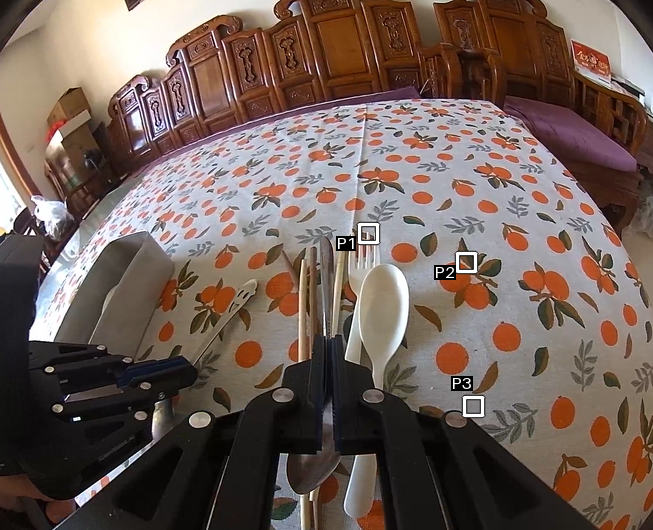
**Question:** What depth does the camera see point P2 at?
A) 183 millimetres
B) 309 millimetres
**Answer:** A)

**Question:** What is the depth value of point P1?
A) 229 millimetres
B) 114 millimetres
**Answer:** A)

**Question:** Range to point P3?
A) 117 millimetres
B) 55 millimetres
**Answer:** A)

